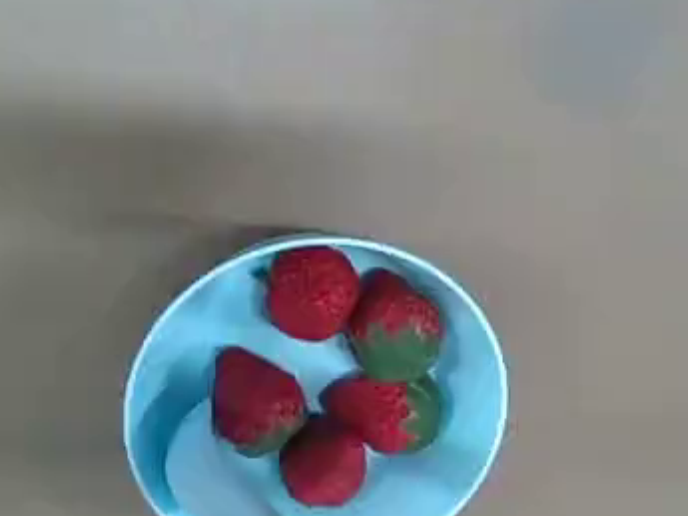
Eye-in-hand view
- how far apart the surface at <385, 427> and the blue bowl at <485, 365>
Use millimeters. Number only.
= 40
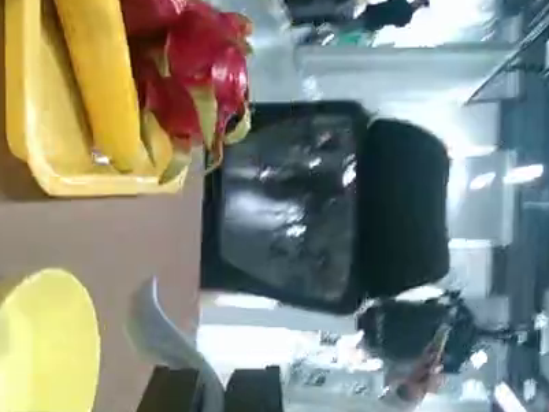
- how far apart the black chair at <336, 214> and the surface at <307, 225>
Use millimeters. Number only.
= 72
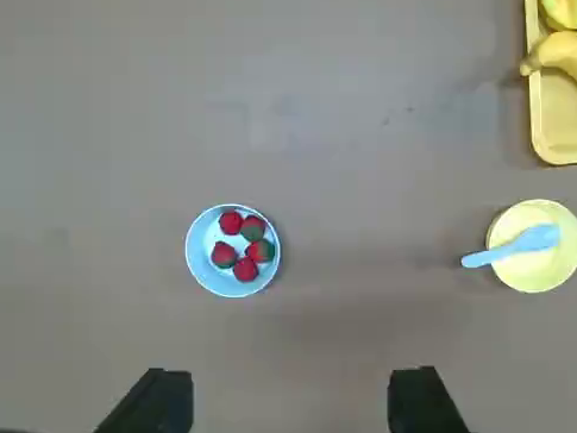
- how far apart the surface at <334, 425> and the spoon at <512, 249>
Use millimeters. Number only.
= 351
